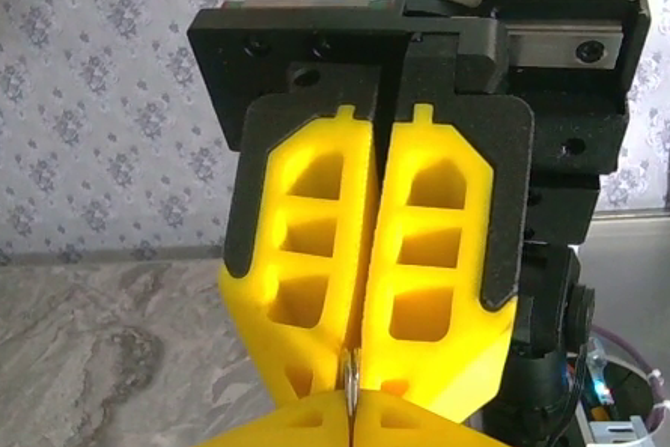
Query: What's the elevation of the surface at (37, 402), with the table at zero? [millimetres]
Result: 0 mm
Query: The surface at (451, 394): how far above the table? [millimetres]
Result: 289 mm
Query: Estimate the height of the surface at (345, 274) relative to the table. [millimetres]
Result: 306 mm
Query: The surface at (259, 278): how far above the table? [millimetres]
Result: 306 mm
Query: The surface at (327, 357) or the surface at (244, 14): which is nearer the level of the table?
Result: The surface at (327, 357)
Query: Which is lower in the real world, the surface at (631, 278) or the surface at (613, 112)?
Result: The surface at (631, 278)
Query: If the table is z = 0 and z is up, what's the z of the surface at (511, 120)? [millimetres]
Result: 326 mm
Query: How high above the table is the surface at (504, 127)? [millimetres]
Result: 325 mm
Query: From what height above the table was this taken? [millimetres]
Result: 363 mm
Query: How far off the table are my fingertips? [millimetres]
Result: 291 mm
